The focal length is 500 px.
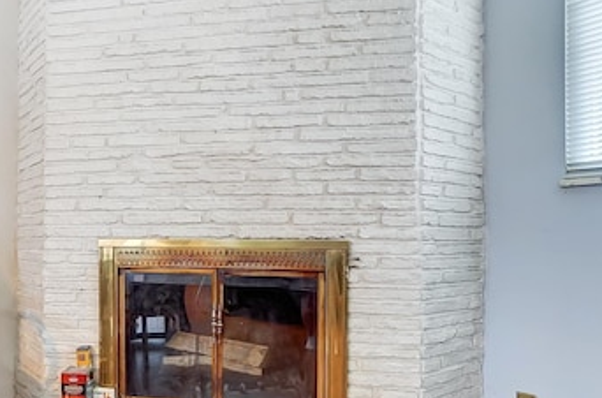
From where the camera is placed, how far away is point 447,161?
80.4 inches

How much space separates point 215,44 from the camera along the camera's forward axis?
193 cm

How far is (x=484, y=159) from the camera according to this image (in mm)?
2197

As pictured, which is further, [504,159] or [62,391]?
[504,159]

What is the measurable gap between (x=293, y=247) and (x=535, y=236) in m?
0.91

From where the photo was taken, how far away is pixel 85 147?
192 cm

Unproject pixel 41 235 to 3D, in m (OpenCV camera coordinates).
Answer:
(-1.08, 0.15, 1.92)

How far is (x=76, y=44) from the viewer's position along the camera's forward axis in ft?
6.37

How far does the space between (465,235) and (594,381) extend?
638mm

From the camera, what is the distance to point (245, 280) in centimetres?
191

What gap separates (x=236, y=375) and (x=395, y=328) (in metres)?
0.63

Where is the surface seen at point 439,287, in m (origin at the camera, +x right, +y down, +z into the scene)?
(0.49, 0.34, 1.95)

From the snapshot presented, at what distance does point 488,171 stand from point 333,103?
72 centimetres

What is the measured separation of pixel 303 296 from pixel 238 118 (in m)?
0.72

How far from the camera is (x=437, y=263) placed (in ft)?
6.42

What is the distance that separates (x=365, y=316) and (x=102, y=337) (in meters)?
1.03

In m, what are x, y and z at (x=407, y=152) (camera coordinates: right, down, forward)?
(0.36, -0.16, 1.91)

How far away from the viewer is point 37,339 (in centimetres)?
194

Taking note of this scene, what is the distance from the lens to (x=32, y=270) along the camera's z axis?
1.99 metres
